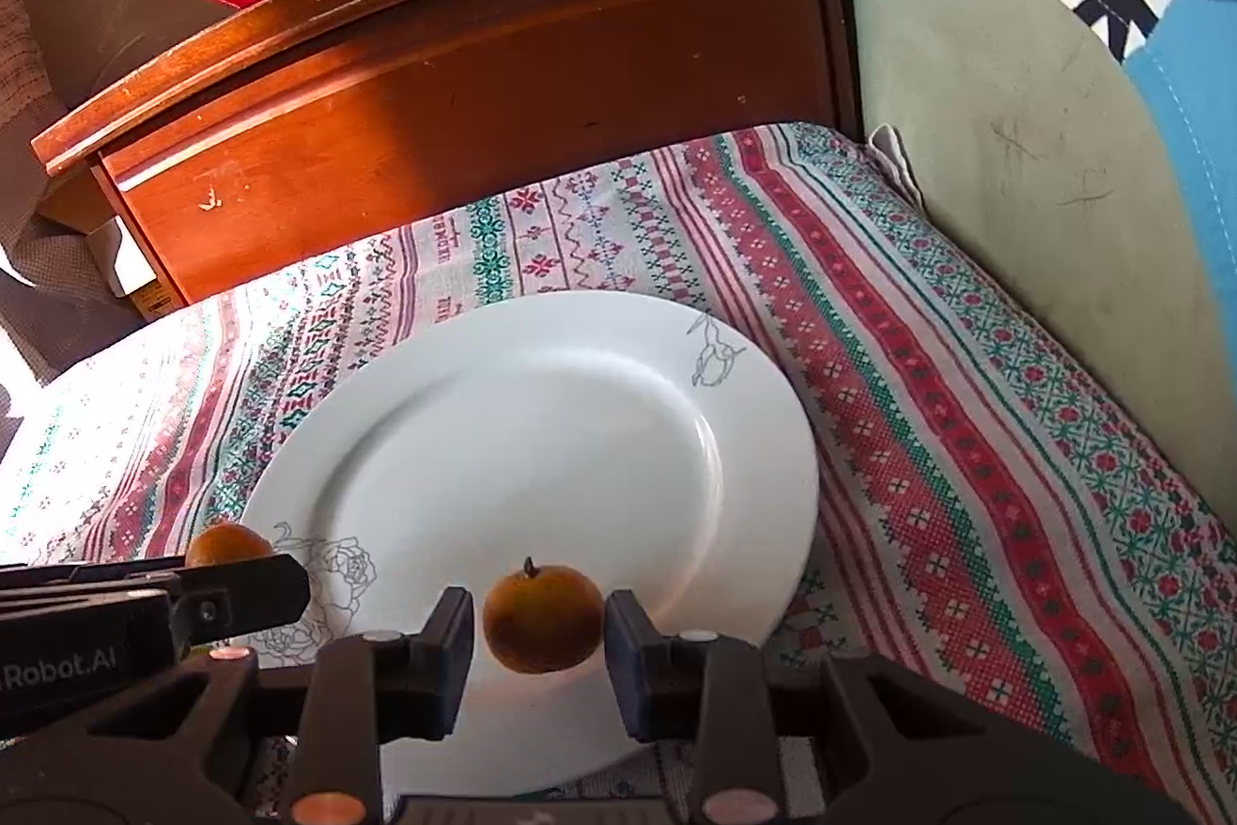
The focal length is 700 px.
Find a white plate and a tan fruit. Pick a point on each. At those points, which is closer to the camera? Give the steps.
White plate: pixel (608, 434), depth ≈ 24.3 cm
Tan fruit: pixel (545, 613), depth ≈ 14.2 cm
Depths: 14.2 < 24.3
Closer: tan fruit
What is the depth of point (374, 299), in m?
0.354
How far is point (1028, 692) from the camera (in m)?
0.135
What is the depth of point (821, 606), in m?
0.179
